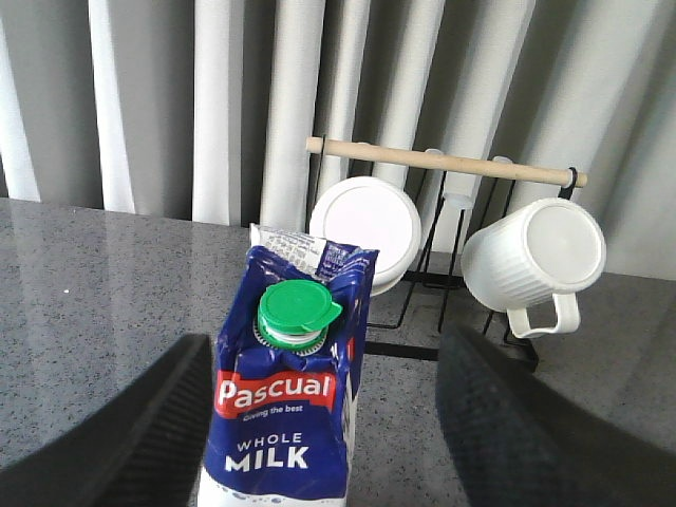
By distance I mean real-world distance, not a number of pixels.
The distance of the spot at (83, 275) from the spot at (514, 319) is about 16 inches.
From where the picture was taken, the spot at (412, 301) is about 21 inches away.
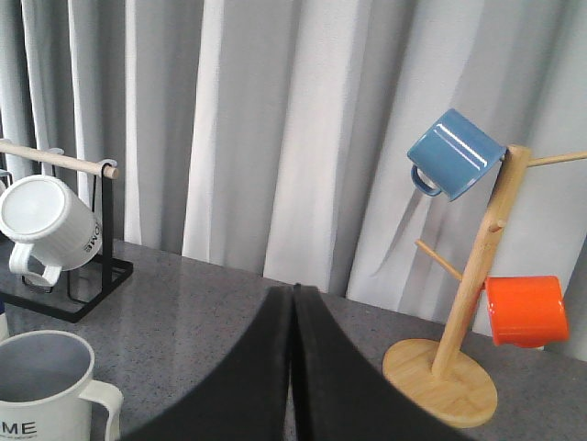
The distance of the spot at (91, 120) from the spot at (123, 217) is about 6 inches.
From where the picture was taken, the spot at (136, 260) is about 27 inches away.
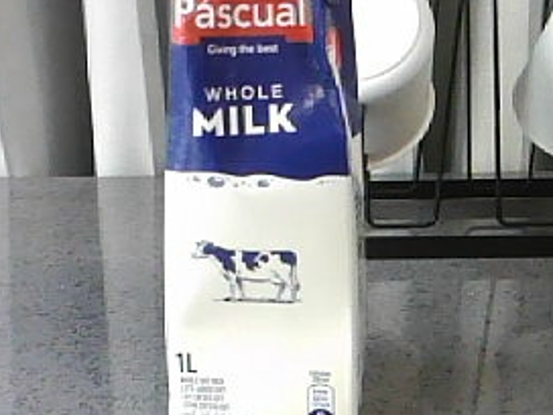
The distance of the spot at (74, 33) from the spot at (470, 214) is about 14 inches.
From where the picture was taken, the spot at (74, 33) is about 31 inches away.
